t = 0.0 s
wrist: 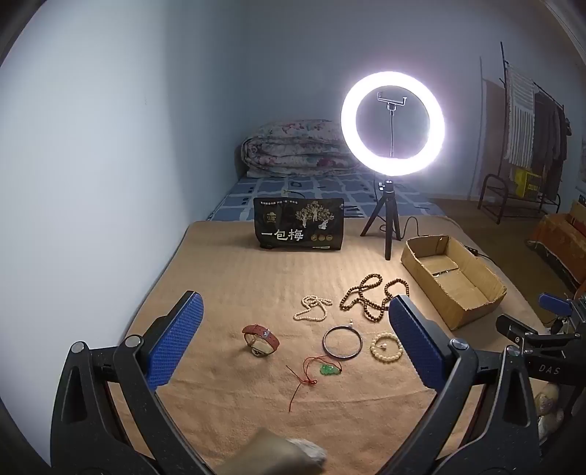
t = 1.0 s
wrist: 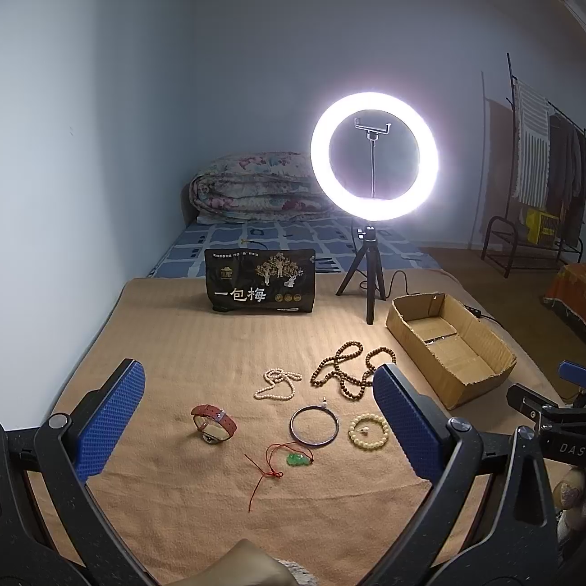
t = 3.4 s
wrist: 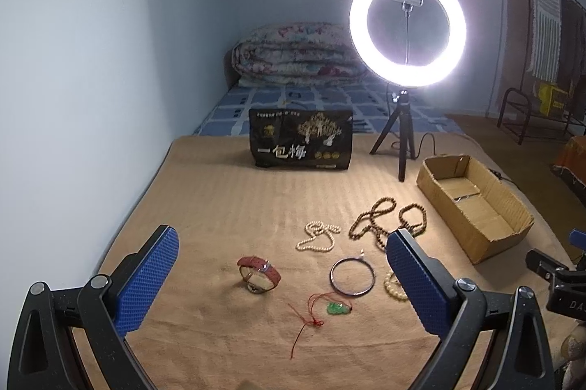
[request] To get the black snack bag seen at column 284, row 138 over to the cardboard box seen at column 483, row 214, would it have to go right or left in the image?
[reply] right
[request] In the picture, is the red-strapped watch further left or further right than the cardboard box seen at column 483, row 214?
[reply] left
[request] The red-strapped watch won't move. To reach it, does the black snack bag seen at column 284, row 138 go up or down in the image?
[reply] down
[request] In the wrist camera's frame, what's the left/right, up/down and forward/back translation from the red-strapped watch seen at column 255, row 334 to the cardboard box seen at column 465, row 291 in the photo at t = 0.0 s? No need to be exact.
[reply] right 473 mm / up 16 mm / forward 92 mm
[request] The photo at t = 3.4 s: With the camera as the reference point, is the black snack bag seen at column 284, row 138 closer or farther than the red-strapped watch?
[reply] farther
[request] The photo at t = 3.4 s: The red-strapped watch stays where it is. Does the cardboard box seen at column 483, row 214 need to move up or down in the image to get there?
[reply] down
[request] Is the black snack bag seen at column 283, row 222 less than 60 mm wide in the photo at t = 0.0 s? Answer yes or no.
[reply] no
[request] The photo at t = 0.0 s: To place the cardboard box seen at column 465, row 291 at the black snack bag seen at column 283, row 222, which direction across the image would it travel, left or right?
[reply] left
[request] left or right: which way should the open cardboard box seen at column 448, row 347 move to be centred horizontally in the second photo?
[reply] left
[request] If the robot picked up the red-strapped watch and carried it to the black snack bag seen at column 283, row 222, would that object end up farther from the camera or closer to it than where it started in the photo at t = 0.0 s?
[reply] farther
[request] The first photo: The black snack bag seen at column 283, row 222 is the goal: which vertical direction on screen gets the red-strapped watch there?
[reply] up
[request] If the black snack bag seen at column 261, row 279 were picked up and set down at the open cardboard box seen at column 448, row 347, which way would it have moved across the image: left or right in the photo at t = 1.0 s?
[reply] right
